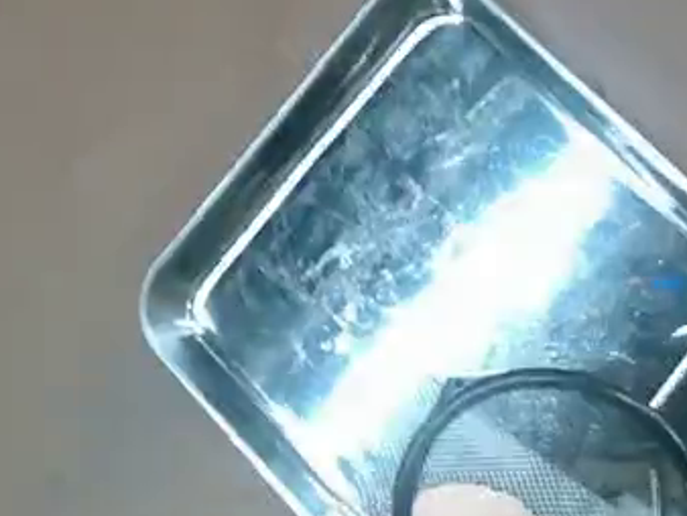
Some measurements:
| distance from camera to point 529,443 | 30.4 centimeters |
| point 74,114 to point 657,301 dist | 28.3 centimeters |
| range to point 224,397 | 35.2 centimeters |
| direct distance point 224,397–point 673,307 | 19.4 centimeters |
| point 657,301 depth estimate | 28.6 centimeters |
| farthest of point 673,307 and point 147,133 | point 147,133 |
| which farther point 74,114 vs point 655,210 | point 74,114 |
